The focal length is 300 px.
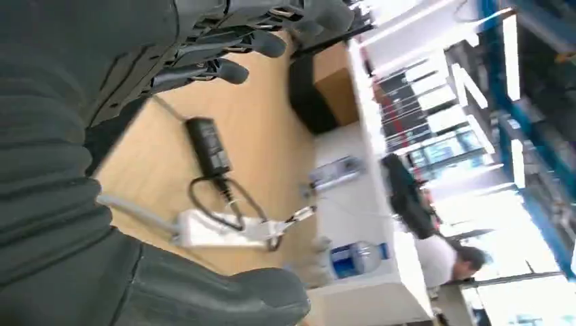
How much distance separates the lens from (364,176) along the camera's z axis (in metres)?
0.936

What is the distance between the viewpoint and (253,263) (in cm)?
54.9

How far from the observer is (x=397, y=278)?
50.2cm

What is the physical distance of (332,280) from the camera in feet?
1.874

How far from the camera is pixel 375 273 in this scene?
55.4cm

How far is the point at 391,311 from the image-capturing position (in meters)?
0.578

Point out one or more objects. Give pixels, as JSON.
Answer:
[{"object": "power adapter", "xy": [207, 145]}]

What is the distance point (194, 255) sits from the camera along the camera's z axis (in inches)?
16.71
